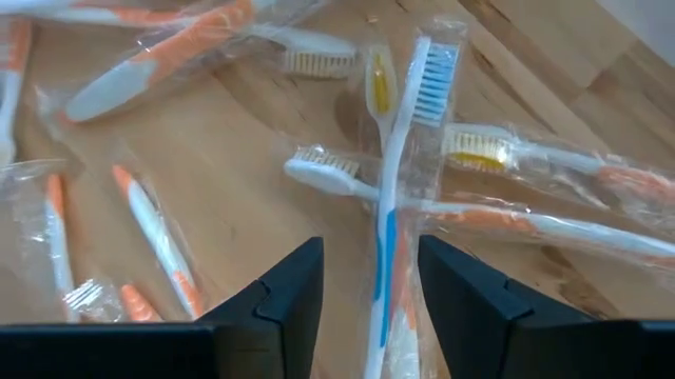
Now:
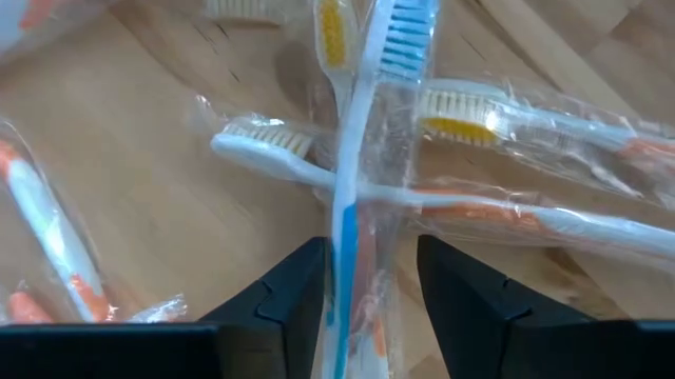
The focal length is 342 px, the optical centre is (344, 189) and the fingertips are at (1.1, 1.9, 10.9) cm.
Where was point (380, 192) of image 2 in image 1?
[414, 203]
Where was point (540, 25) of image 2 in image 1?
[537, 84]
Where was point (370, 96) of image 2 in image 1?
[406, 133]
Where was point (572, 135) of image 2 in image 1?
[559, 164]
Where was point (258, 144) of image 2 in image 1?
[321, 167]
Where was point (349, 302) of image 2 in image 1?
[394, 286]
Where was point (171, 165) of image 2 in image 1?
[251, 184]
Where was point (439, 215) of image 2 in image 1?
[455, 220]
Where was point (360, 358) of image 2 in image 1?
[393, 330]
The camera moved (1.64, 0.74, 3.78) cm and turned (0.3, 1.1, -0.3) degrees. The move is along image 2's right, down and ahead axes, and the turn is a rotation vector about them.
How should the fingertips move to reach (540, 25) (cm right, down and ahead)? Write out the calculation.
In image 1: (537, 84)
Lens distortion: small
With the camera's turn undone = (537, 84) rotated by (-0.3, -1.1, 0.3) degrees = (529, 88)
Disparity in y = 88 − 25 = 63 px
Pixels from centre = 88 − 189 = -101 px
Depth = (focal length × move down − pixels from centre × move ahead) / disparity = (342 × 0.74 − (-101) × 3.78) / 63 = (253.08 − (-381.78)) / 63 = 634.86 / 63 = 10.1 cm
Right of the camera = (x − centre x) × depth / focal length = (540 − 344) × 10.1 / 342 = 5.8 cm
Down from the camera = (y − centre y) × depth / focal length = (25 − 189) × 10.1 / 342 = -4.8 cm
Offset = (right, down, depth) − fingertips = (5.8, -4.8, 10.1) − (1.1, 1.9, 10.9) = (4.7, -6.7, -0.8) cm
Between the fingers? no
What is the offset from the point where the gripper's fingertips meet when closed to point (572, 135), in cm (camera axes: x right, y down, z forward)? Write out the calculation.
In image 1: (559, 164)
Lens distortion: small
With the camera's turn undone = (559, 164) rotated by (-0.3, -1.1, 0.3) degrees = (550, 167)
Disparity in y = 167 − 135 = 32 px
Pixels from centre = 167 − 189 = -22 px
Depth = (focal length × move down − pixels from centre × move ahead) / disparity = (342 × 0.74 − (-22) × 3.78) / 32 = (253.08 − (-83.16)) / 32 = 336.24 / 32 = 10.5 cm
Right of the camera = (x − centre x) × depth / focal length = (572 − 344) × 10.5 / 342 = 7.0 cm
Down from the camera = (y − centre y) × depth / focal length = (135 − 189) × 10.5 / 342 = -1.7 cm
Offset = (right, down, depth) − fingertips = (7.0, -1.7, 10.5) − (1.1, 1.9, 10.9) = (5.9, -3.6, -0.4) cm
Between the fingers? no
